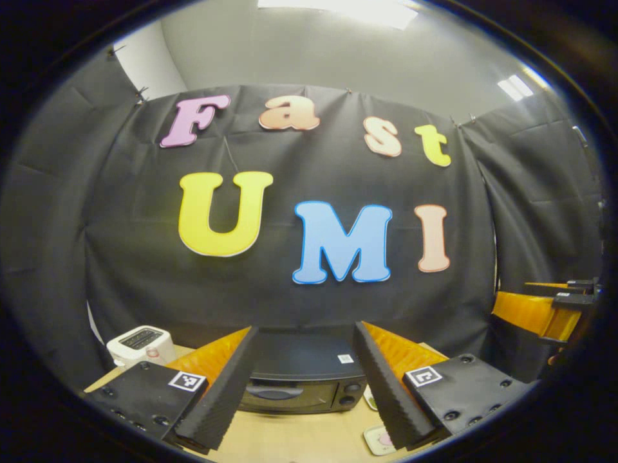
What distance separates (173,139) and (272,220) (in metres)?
0.623

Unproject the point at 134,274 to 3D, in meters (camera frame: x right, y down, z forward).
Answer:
(-0.683, 0.185, 0.578)

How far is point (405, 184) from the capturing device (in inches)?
30.15

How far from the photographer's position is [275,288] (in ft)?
2.160

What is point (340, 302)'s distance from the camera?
68.0 cm

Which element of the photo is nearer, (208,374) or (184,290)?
(208,374)

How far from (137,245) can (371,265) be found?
2.937 ft

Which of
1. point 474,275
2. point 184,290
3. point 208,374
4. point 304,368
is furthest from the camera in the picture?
point 474,275

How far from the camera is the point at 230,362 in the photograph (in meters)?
0.089

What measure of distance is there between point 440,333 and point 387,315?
1.219 ft

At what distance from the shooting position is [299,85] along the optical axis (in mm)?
766

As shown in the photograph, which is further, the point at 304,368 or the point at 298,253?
the point at 298,253

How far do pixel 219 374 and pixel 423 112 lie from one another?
1.324 m

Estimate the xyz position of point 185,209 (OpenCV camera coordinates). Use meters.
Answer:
(-0.437, -0.093, 0.632)

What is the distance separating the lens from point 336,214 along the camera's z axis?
2.365ft

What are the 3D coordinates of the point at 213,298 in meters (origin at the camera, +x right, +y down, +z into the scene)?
(-0.330, 0.263, 0.623)

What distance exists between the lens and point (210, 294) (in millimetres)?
623

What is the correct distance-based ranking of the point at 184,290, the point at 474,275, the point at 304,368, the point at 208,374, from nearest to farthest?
1. the point at 208,374
2. the point at 304,368
3. the point at 184,290
4. the point at 474,275

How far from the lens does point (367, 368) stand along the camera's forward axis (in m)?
0.099

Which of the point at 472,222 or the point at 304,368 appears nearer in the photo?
the point at 304,368

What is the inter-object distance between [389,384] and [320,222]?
65.0 centimetres

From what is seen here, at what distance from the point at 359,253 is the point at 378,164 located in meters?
0.407

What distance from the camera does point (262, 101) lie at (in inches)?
28.87
